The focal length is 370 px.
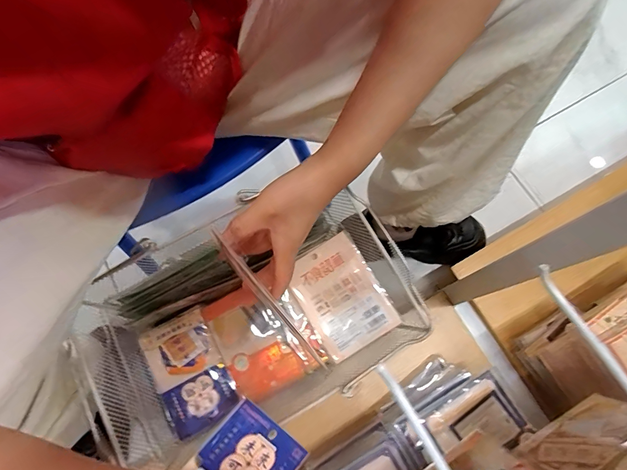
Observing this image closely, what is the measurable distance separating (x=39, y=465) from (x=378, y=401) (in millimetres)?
414

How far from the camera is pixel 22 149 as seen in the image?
319 millimetres

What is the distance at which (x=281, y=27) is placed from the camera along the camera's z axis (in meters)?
0.348

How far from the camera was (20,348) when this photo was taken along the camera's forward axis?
0.276 m

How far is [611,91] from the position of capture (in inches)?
29.36

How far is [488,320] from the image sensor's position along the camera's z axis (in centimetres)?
55.5

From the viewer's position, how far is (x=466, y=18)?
9.67 inches

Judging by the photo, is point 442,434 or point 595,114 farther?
point 595,114

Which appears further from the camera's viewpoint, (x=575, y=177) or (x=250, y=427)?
(x=575, y=177)

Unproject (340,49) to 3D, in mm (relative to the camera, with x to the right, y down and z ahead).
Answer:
(25, -168, 336)

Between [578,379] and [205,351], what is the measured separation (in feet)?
1.504

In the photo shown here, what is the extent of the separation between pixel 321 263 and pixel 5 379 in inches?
12.65

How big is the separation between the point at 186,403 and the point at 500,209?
651 mm

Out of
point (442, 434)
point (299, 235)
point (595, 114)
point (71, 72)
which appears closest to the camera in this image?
point (71, 72)

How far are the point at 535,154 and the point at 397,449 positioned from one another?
0.682 m

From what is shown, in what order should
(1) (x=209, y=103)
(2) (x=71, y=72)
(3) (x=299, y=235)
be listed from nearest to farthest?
(2) (x=71, y=72) < (3) (x=299, y=235) < (1) (x=209, y=103)

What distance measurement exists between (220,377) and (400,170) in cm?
35.1

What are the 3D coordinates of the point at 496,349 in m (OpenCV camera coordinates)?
(0.268, 0.168, 0.541)

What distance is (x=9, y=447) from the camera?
213mm

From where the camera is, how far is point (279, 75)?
1.232 ft

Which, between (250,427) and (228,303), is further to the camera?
(228,303)

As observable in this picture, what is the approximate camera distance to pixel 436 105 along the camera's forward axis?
33.1cm

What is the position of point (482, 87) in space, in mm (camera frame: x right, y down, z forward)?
(140, -123, 308)
